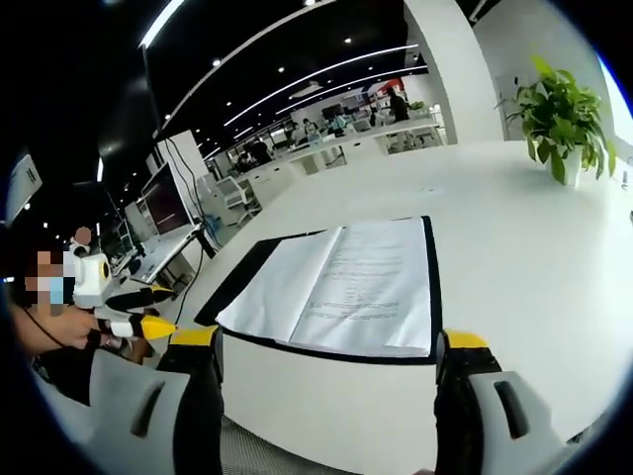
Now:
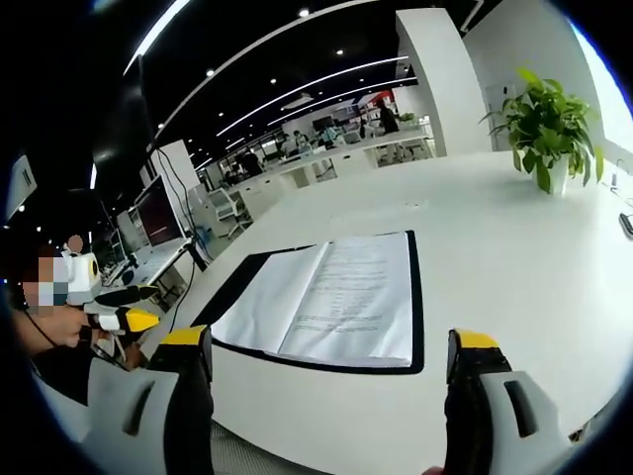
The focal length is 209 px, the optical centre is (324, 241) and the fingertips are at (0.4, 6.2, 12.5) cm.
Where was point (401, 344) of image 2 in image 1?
[420, 332]
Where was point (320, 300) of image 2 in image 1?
[334, 285]
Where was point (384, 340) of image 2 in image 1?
[401, 329]
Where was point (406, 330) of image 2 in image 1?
[425, 317]
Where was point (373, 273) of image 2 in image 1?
[388, 258]
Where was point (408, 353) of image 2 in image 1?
[427, 343]
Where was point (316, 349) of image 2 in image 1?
[329, 338]
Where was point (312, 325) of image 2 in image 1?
[325, 312]
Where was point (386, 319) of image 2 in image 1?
[403, 305]
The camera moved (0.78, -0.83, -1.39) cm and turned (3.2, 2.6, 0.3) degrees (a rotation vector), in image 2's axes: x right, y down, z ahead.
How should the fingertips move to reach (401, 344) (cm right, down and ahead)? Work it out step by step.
Match in image 1: (420, 332)
Lens distortion: too large to triangulate
Depth by eye: about 21.7 cm
Right of the camera: about 9.2 cm
Down from the camera: about 12.3 cm
From the fingertips = (right, down, depth) - fingertips = (9.2, 12.3, 21.7) - (0.4, 6.2, 12.5) = (8.8, 6.1, 9.2) cm
Would the fingertips close on that exact spot? no
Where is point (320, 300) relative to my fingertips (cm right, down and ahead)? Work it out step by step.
Match in image 1: (334, 285)
Lens distortion: small
Corrected for the turn = (334, 285) rotated by (-3.2, -2.6, -0.3) degrees = (325, 297)
Disparity in x = 325 - 320 = 5 px, too small to triangulate
Depth by eye: about 34.0 cm
Right of the camera = (x - centre x) * depth / focal length = (320 - 324) * 34.0 / 209 = -0.7 cm
Down from the camera = (y - centre y) * depth / focal length = (300 - 241) * 34.0 / 209 = 9.6 cm
From the fingertips = (right, down, depth) - fingertips = (-0.7, 9.6, 34.0) - (0.4, 6.2, 12.5) = (-1.1, 3.4, 21.5) cm
Would the fingertips close on that exact spot? no
